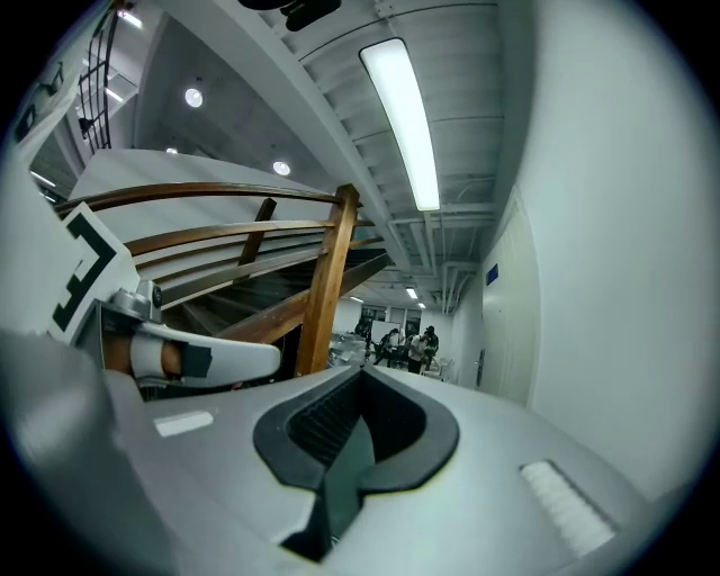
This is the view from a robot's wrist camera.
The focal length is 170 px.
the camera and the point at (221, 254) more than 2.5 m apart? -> No
